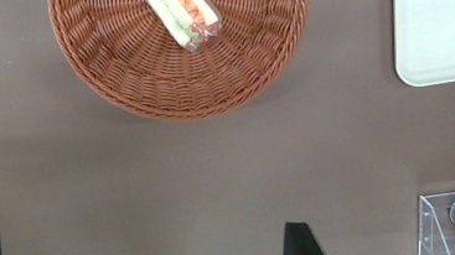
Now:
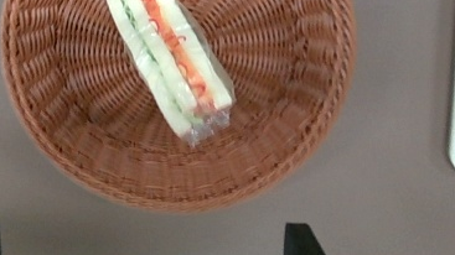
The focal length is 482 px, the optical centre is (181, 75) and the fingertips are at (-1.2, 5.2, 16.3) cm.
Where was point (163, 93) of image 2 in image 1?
[168, 18]
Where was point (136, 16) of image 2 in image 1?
out of view
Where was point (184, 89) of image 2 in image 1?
[183, 13]
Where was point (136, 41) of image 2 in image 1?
out of view
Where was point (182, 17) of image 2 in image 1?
out of view
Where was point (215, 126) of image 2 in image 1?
[207, 40]
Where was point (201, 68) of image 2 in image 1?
out of view
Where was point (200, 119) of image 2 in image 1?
[196, 33]
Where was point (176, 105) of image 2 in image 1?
[179, 25]
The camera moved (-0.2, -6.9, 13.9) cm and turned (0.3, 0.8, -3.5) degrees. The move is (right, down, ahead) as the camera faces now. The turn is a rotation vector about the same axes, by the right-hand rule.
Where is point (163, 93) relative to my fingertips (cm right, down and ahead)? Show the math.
In image 1: (168, 18)
Lens distortion: small
Corrected for the turn = (168, 18) rotated by (-0.3, -0.8, 3.5) degrees = (165, 20)
Shift in y = 20 - 93 = -73 px
Pixels from centre = 20 - 75 = -55 px
Depth = (focal length · move down - pixels from centre · move ahead) / shift = (482 · (-6.9) - (-55) · 13.9) / (-73) = (-3325.8 - (-764.5)) / (-73) = -2561.3 / (-73) = 35.1 cm
Right of the camera = (x - centre x) · depth / focal length = (163 - 181) · 35.1 / 482 = -1.3 cm
Down from the camera = (y - centre y) · depth / focal length = (93 - 75) · 35.1 / 482 = 1.3 cm
Offset = (right, down, depth) - fingertips = (-1.3, 1.3, 35.1) - (-1.2, 5.2, 16.3) = (-0.1, -3.9, 18.8) cm
Is that point where the fingertips would close? no
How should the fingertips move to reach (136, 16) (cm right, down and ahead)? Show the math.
In image 1: out of view, so can't triangulate
Estimated depth ≈ 37.9 cm
Right of the camera = (x - centre x) · depth / focal length = (136 - 181) · 37.9 / 482 = -3.5 cm
Down from the camera = (y - centre y) · depth / focal length = (16 - 75) · 37.9 / 482 = -4.6 cm
Offset = (right, down, depth) - fingertips = (-3.5, -4.6, 37.9) - (-1.2, 5.2, 16.3) = (-2.3, -9.8, 21.6) cm
Is that point where the fingertips would close? no
